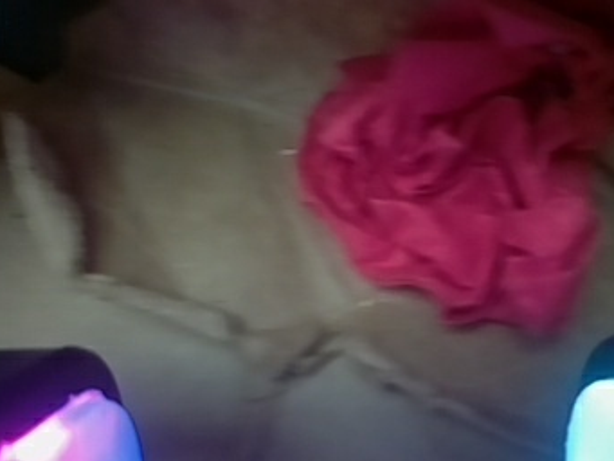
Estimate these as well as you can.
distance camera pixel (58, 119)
Around 12.5 centimetres.
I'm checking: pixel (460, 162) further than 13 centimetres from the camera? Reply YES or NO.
NO.
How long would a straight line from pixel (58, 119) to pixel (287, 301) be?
Around 6.2 centimetres.
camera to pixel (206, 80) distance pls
Around 12.8 centimetres.
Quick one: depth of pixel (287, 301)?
Around 11.3 centimetres.
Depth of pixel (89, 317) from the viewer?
Around 11.5 centimetres.
